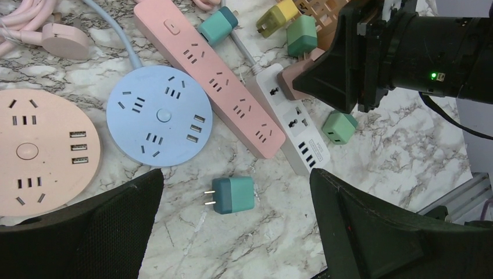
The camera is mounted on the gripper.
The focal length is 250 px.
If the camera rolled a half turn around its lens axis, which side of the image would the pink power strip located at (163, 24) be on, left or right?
Right.
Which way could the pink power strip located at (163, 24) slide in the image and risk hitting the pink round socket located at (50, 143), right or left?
Left.
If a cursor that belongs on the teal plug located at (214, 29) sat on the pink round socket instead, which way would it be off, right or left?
Left.
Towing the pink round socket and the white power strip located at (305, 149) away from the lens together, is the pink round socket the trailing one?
Yes.
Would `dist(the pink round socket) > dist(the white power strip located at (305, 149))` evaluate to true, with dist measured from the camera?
No.
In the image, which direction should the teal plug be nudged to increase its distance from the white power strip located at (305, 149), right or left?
Left.
